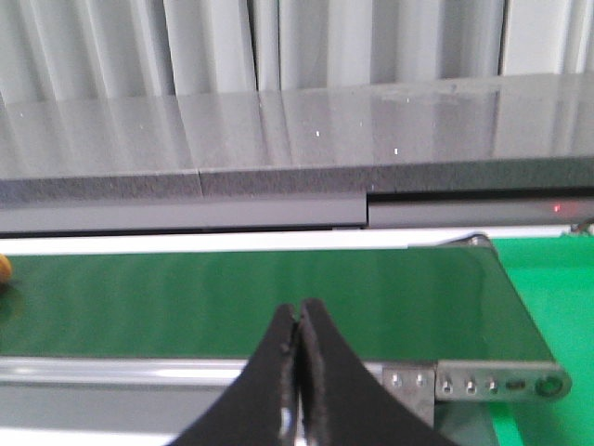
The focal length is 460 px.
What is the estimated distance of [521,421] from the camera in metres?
0.329

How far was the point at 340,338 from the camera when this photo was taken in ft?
0.306

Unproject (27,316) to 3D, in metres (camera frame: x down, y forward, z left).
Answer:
(0.085, 0.376, 0.217)

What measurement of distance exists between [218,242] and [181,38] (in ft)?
2.457

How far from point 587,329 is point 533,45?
34.65 inches

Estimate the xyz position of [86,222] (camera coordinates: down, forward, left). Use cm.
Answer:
(1.5, 66.5, 30.0)

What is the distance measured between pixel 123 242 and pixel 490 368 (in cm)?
51.6

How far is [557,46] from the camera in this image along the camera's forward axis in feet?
3.500

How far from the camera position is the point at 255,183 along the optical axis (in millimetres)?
599

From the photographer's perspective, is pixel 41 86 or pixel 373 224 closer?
pixel 373 224

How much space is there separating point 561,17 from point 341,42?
49.9 centimetres

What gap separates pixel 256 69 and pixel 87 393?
0.962 metres

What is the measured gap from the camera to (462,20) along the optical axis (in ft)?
3.613

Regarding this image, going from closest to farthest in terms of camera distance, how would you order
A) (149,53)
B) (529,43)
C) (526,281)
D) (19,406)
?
1. (19,406)
2. (526,281)
3. (529,43)
4. (149,53)

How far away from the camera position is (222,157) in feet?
2.143

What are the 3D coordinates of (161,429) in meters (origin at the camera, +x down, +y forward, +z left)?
(0.165, 0.350, 0.101)

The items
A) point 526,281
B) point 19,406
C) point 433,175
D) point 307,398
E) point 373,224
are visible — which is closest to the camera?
point 307,398

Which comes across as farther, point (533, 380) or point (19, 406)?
point (19, 406)

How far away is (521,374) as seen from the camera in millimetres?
285

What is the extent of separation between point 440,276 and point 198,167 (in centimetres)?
36.2

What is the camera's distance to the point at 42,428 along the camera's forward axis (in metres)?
0.359

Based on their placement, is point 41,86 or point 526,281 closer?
point 526,281

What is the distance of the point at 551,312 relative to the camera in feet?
1.436
